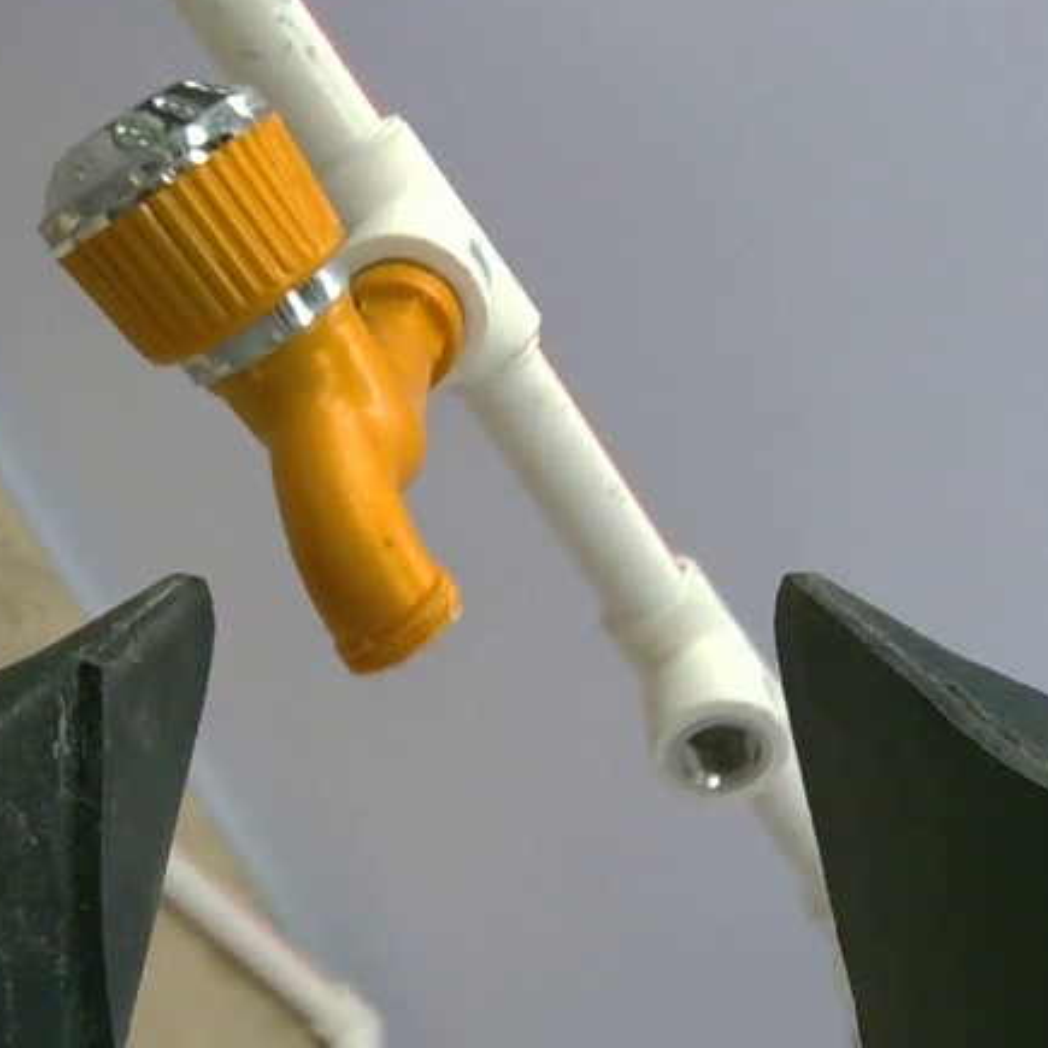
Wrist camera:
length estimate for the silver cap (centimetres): 3.3
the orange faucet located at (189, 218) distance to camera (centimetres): 14.2
